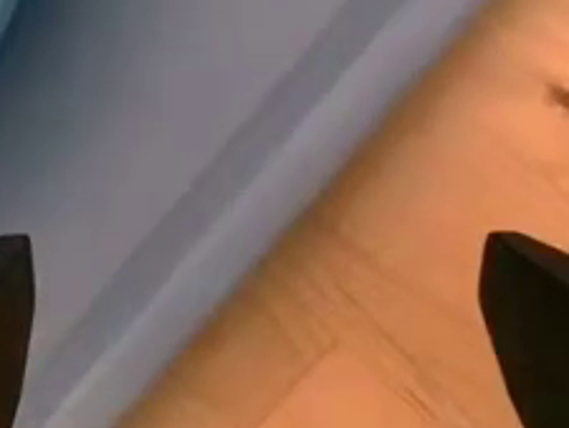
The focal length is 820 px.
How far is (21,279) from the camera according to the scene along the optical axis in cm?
9.8

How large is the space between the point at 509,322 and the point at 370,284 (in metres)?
0.05

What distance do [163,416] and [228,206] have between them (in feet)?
0.15

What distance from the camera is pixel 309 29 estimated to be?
15.7 cm

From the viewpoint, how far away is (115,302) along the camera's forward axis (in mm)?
167

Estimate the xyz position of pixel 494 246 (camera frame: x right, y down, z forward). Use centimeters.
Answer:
(2.6, 0.4, 10.9)

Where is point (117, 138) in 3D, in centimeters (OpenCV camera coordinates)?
(-3.5, -1.6, 16.6)

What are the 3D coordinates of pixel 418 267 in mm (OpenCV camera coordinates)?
(24, 9, 155)

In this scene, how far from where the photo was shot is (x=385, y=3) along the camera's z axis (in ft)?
0.51

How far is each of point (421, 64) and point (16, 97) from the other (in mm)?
85

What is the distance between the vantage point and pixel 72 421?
16.4cm

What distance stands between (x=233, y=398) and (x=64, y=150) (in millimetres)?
61

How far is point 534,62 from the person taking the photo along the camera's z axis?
0.489 ft

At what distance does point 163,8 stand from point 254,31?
20 millimetres

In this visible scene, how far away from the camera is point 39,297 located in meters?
0.17

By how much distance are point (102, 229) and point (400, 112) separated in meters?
0.06

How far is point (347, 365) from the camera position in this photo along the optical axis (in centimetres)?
15.9

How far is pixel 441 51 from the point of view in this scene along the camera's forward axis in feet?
0.50
